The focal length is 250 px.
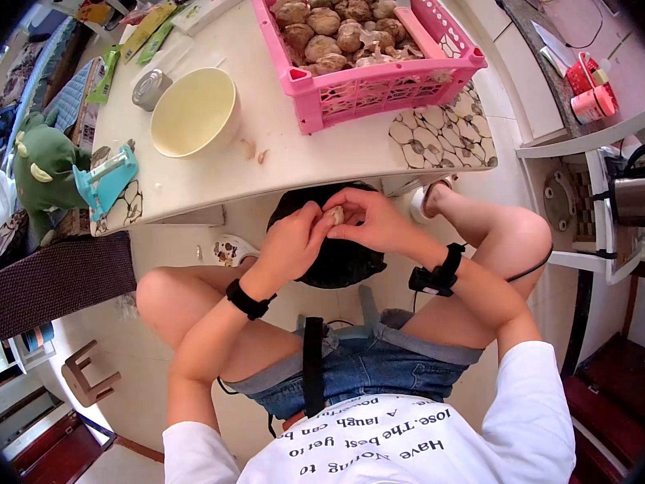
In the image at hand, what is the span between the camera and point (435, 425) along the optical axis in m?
0.17

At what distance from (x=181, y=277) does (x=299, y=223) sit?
0.24 meters

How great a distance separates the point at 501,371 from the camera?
0.20 metres

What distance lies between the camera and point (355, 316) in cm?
77.7

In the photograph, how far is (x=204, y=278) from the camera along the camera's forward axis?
0.40 metres

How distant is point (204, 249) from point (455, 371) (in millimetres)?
803

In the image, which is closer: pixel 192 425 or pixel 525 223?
pixel 192 425

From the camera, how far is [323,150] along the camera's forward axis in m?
0.29

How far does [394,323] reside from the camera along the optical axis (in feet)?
1.62

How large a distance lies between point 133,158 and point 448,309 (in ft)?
1.98

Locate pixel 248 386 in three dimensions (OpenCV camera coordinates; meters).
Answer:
(-0.126, 0.245, 0.356)

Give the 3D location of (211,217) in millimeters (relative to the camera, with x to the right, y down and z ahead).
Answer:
(-363, -82, 749)

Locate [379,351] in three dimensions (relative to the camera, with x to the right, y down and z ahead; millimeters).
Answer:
(104, 198, 410)

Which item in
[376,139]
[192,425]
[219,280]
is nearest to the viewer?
[192,425]

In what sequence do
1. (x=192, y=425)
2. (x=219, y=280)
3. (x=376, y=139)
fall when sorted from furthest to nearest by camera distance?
(x=219, y=280), (x=376, y=139), (x=192, y=425)

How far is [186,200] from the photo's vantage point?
29.7 centimetres

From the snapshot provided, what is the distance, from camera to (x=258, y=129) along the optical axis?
289 millimetres

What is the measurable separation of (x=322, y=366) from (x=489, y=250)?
1.108 ft

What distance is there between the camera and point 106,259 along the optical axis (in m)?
0.65

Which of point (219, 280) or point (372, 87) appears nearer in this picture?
point (372, 87)

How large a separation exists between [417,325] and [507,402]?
29.7 cm

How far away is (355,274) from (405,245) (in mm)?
209

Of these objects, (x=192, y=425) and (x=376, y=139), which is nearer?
(x=192, y=425)
